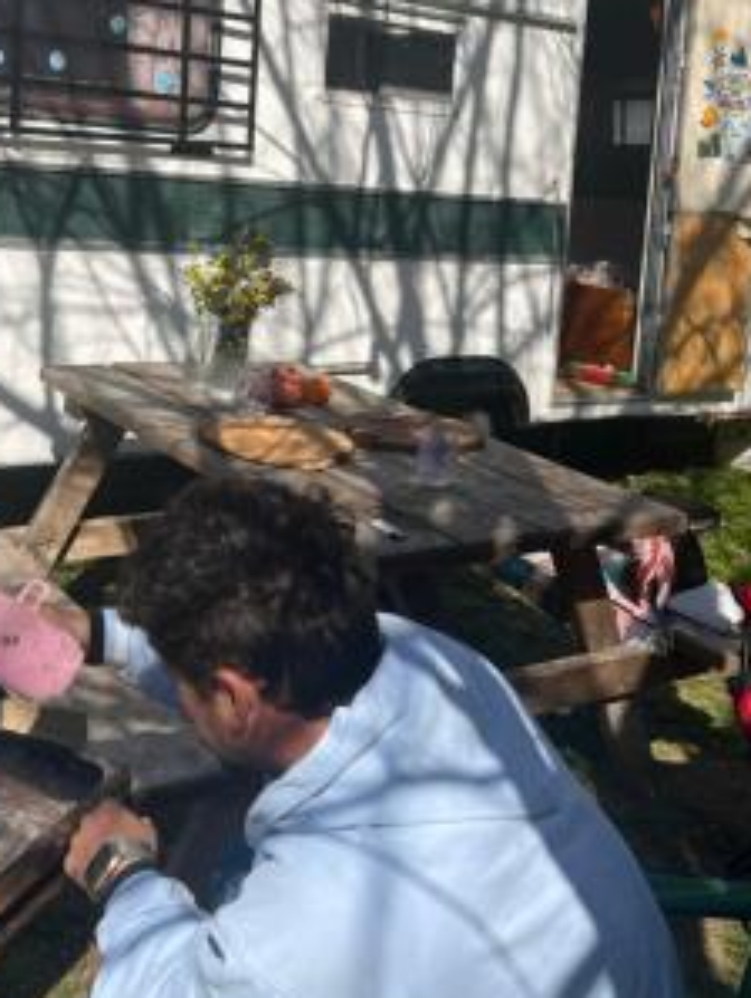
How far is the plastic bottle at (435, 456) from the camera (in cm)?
368.8
